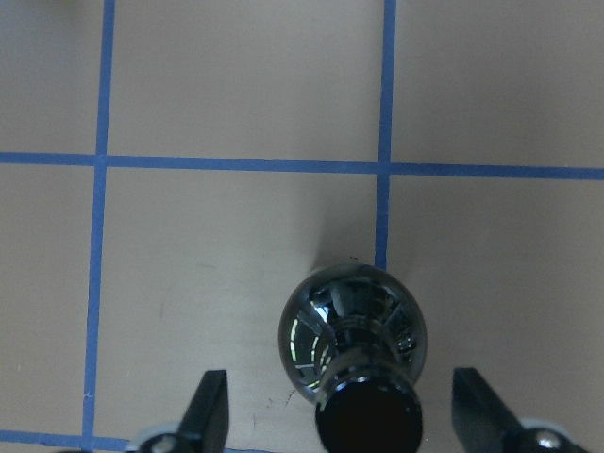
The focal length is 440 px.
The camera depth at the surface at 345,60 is 14 in.
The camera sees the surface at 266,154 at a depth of 14 in.
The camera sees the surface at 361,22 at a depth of 14 in.
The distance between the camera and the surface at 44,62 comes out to 15 in.
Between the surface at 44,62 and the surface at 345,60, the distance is 10 in.
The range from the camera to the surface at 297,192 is 14 in.
